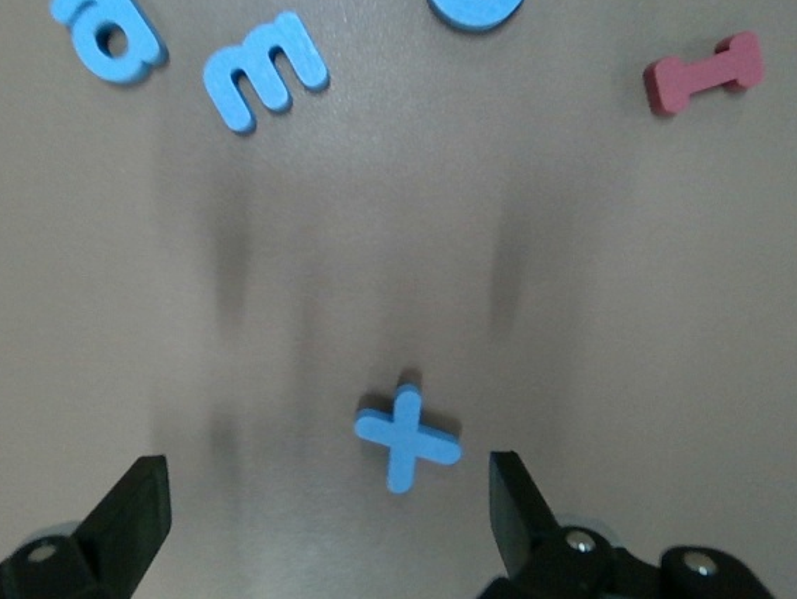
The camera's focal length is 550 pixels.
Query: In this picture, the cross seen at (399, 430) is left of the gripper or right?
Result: right
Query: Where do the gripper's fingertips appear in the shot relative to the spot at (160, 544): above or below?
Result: above
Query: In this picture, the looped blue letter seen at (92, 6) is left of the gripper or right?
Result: left
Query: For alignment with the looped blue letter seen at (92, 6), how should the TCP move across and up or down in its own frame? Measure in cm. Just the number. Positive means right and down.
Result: -7.4, -13.8
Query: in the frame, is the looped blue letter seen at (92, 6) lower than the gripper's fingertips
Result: no
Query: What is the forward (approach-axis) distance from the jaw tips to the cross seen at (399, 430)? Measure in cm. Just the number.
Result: 2.2
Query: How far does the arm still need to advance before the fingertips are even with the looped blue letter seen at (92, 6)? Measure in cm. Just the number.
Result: 2.1
